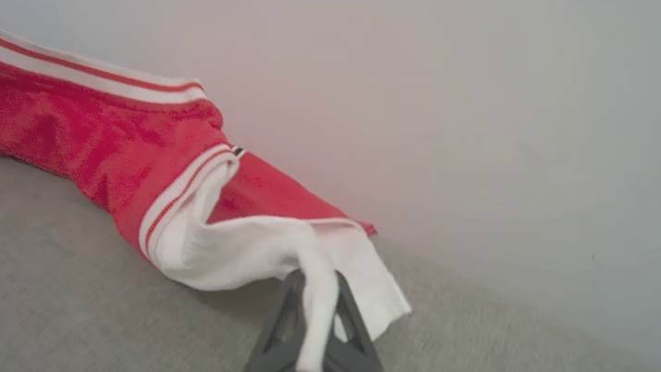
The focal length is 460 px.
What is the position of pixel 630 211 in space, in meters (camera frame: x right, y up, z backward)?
(0.211, -0.018, -0.330)

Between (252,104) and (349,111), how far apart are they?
9.3cm

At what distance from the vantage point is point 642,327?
14.35 inches

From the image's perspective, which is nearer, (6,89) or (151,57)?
(6,89)

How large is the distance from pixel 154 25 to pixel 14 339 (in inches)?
12.53

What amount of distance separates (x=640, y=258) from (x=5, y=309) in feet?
1.296

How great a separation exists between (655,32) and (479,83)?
10.4 centimetres

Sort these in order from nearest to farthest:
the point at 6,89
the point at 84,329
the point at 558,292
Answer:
the point at 84,329 → the point at 6,89 → the point at 558,292

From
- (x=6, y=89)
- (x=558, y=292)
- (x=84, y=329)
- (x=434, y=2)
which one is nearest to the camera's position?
(x=84, y=329)

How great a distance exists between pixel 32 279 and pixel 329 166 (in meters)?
0.260

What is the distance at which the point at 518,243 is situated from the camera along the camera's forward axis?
37.5cm

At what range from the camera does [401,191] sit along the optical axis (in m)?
0.396

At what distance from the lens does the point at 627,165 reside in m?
0.318

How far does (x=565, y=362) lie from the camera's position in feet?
0.774

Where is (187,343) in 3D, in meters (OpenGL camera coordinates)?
(-0.060, -0.067, -0.188)

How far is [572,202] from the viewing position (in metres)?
0.344

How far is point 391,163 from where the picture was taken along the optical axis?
1.273 feet

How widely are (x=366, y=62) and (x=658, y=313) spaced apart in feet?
0.963

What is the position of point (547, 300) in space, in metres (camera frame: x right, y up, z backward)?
(0.179, -0.095, -0.387)

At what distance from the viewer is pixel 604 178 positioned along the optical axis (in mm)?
328

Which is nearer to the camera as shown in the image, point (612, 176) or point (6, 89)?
point (6, 89)

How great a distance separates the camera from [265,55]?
1.267 ft
